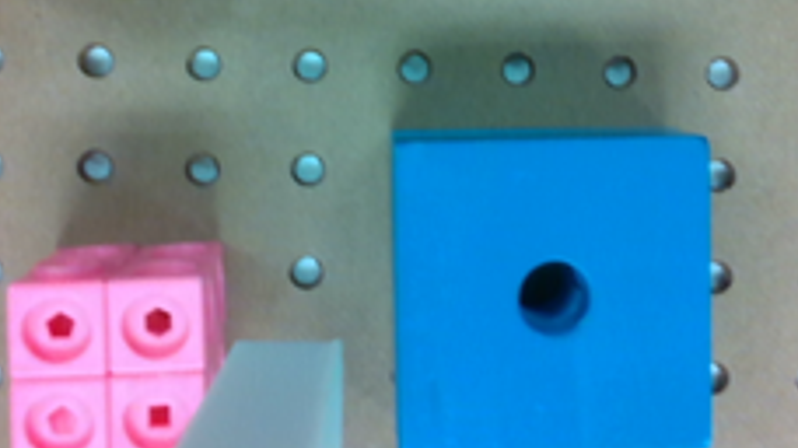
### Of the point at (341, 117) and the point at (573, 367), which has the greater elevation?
The point at (573, 367)

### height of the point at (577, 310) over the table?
2.5 centimetres

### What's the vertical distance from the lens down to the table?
26.0 centimetres

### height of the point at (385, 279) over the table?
0.0 centimetres

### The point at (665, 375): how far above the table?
3.1 centimetres

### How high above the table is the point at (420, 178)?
3.1 centimetres

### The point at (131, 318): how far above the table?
3.8 centimetres

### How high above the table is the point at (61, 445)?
3.6 centimetres

